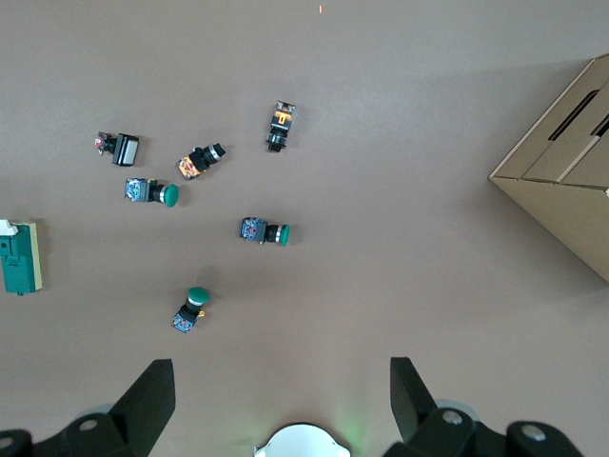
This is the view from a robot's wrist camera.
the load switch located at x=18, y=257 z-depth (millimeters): 609
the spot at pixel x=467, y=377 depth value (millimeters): 694
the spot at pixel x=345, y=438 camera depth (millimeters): 719
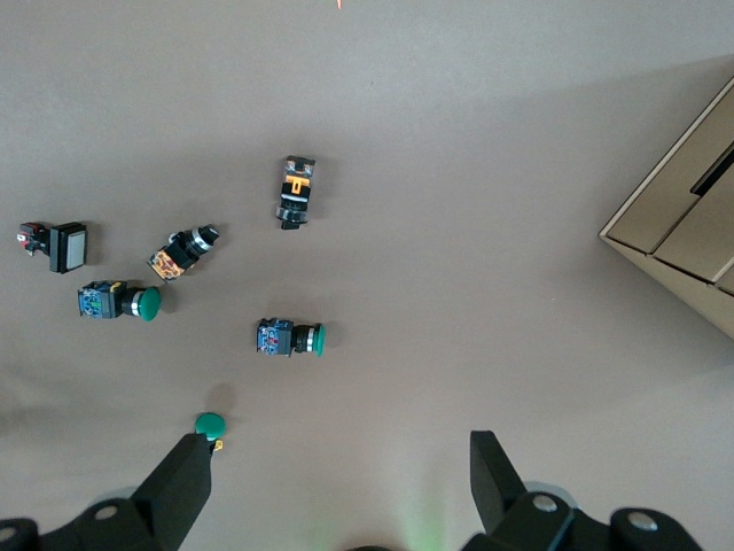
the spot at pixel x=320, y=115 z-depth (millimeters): 464
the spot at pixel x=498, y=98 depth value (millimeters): 468
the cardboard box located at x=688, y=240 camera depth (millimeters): 411
